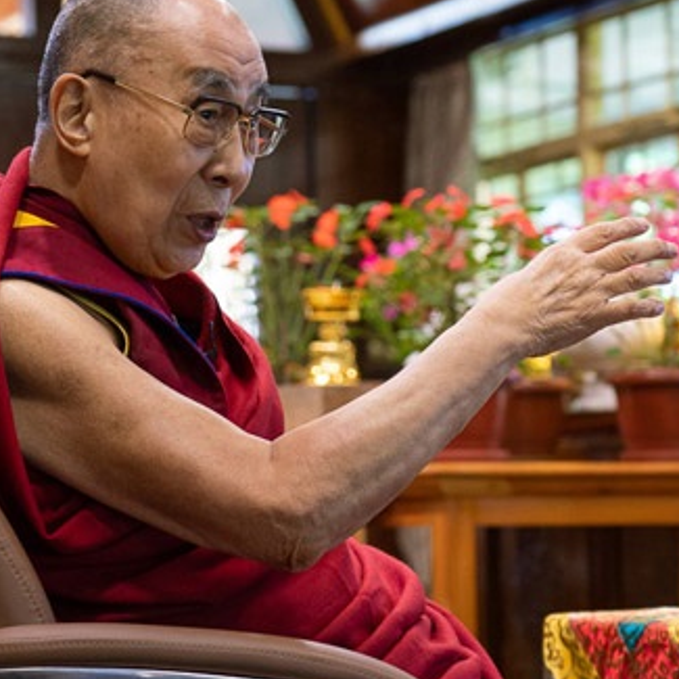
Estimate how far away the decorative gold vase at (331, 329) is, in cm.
389.5
